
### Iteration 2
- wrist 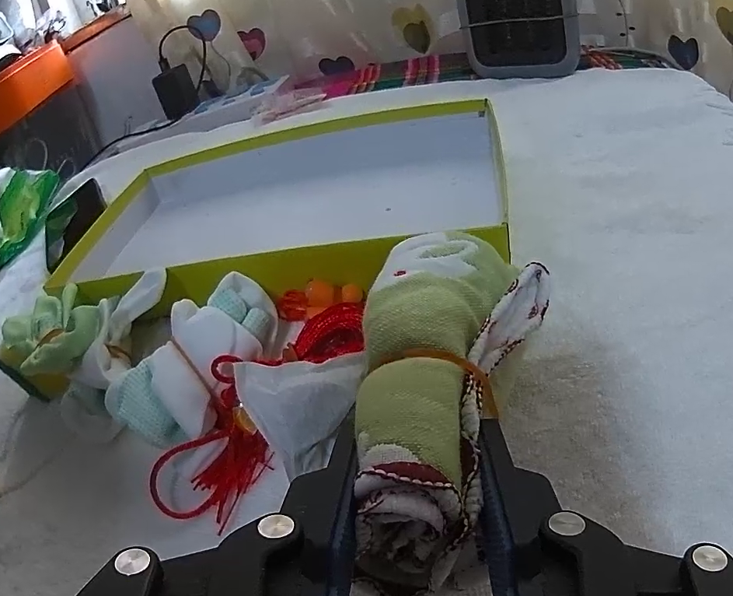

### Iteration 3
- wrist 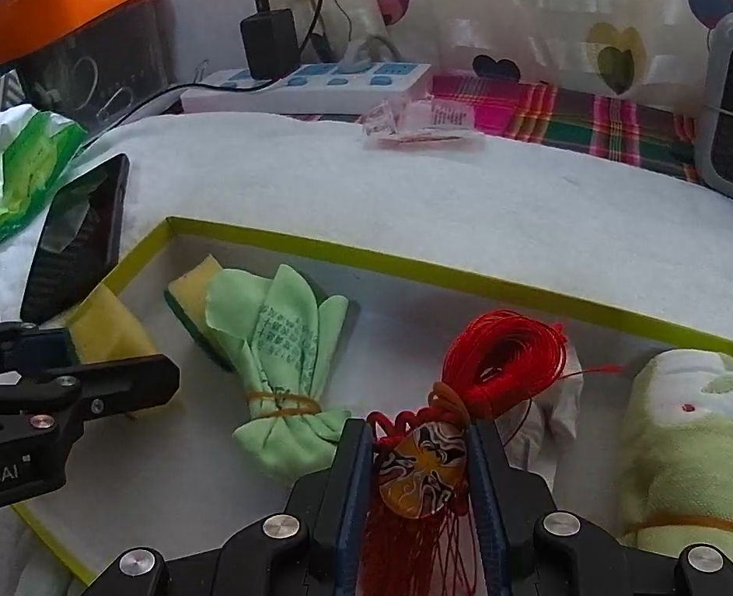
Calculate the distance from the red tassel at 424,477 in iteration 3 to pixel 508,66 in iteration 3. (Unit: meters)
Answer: 0.409 metres
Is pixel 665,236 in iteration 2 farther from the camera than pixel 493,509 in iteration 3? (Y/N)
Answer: Y
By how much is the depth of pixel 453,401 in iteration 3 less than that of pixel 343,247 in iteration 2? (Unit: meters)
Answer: 0.071 metres
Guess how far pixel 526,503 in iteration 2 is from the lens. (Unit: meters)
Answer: 0.079 metres
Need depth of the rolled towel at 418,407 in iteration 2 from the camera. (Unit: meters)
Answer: 0.102 metres
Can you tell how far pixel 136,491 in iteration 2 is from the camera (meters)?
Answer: 0.170 metres
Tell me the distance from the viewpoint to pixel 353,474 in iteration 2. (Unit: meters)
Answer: 0.094 metres
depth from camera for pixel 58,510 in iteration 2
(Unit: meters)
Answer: 0.171 metres
